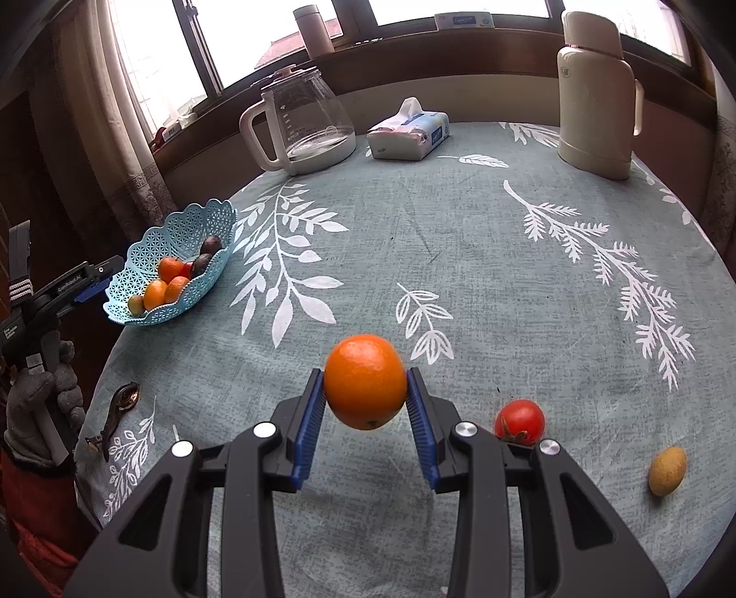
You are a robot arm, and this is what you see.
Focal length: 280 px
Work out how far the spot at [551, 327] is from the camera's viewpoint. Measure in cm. 15.8
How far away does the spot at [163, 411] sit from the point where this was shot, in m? 0.192
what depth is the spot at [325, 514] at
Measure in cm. 11.9
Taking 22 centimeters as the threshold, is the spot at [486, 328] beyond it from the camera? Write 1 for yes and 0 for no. 0
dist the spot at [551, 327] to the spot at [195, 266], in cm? 33.1
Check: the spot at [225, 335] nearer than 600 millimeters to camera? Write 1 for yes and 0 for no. 1
